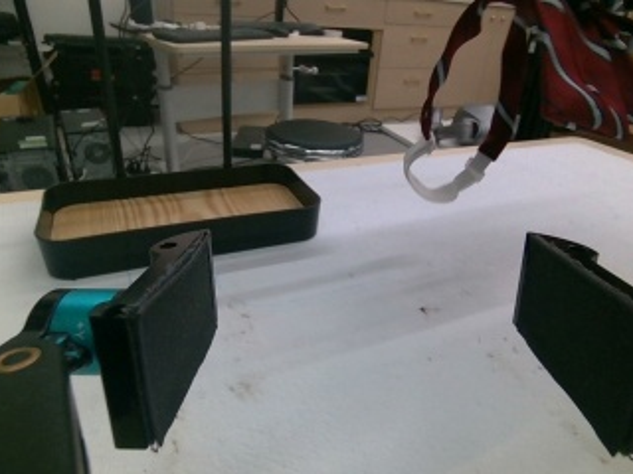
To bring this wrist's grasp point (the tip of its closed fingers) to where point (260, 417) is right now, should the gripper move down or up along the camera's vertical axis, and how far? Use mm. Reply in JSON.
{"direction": "down", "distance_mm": 80}

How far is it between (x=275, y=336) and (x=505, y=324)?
148mm

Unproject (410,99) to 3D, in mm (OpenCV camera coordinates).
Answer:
(638, -934, 2904)

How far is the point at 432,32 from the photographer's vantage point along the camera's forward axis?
2.722 m

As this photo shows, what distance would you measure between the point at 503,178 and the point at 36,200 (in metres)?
0.491

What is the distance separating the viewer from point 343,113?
111.28 inches

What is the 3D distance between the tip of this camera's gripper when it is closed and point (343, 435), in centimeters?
12.3

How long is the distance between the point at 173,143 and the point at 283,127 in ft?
2.185

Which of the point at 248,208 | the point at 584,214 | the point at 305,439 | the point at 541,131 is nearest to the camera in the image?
the point at 305,439

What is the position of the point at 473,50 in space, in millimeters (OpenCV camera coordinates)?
(1064, -1266, 2876)

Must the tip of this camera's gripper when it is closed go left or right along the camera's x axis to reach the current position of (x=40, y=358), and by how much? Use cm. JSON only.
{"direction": "left", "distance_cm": 5.0}

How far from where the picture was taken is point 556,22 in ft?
0.607

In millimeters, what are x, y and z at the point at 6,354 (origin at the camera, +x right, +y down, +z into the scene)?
(-44, 17, 62)

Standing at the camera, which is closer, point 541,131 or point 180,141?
point 541,131

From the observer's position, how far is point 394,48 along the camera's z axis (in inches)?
105.65

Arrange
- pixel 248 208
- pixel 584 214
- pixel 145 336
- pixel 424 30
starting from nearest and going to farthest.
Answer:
pixel 145 336 → pixel 248 208 → pixel 584 214 → pixel 424 30

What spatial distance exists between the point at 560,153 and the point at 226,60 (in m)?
0.497

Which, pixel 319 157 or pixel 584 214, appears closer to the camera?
pixel 584 214

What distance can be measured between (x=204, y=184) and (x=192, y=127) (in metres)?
2.283

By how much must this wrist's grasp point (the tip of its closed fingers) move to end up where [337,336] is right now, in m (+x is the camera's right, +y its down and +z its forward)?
(0.001, 0.053, 0.145)

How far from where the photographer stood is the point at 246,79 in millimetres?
2011

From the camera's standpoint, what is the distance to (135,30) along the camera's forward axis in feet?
4.960

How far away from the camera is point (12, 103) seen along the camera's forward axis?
6.742ft

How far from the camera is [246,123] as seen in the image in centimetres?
230.1

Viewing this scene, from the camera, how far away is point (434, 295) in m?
0.300

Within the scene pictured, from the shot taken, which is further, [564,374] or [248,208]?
[248,208]

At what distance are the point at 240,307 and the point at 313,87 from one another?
2606mm
